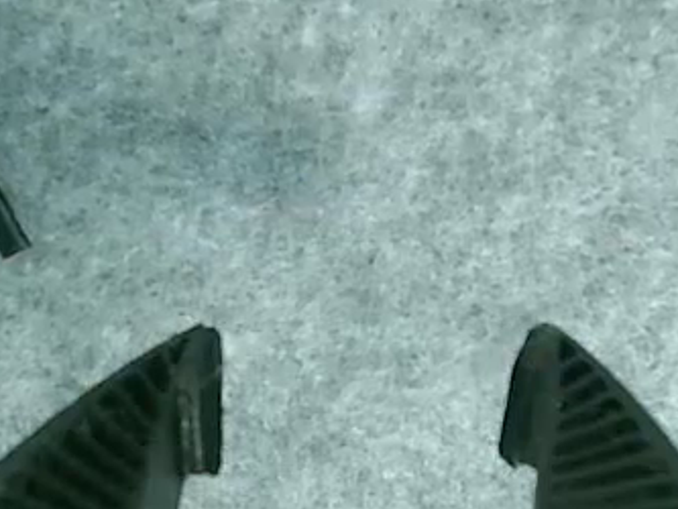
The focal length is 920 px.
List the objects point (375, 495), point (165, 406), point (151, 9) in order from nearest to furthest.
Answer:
point (165, 406) < point (151, 9) < point (375, 495)

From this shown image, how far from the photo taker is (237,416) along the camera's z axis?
0.172 m

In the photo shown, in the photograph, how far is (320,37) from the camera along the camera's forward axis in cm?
15.8

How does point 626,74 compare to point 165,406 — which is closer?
point 165,406

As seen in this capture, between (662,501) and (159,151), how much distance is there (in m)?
0.100

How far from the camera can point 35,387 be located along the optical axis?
6.64 inches

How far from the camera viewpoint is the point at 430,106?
0.162 m

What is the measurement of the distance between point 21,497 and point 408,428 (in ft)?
0.307

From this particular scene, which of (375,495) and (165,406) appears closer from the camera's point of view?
(165,406)

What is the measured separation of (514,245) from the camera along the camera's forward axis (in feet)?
0.555

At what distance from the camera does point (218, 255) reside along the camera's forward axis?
165 millimetres

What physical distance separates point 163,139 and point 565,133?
7.1 cm

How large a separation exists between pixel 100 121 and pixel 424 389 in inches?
3.02

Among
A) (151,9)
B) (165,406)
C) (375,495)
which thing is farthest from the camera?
(375,495)

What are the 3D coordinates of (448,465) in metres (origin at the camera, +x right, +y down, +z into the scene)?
(0.021, 0.039, 0.177)

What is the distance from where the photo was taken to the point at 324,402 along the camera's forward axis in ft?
0.567

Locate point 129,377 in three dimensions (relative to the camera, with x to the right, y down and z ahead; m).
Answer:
(-0.026, 0.015, 0.113)

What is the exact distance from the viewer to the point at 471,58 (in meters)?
0.161

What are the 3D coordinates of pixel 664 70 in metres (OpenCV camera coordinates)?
(0.058, -0.033, 0.163)

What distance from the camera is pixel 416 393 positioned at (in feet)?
0.570

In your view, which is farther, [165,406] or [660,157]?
[660,157]

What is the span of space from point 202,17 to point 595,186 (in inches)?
3.01

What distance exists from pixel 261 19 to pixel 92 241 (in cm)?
5.0
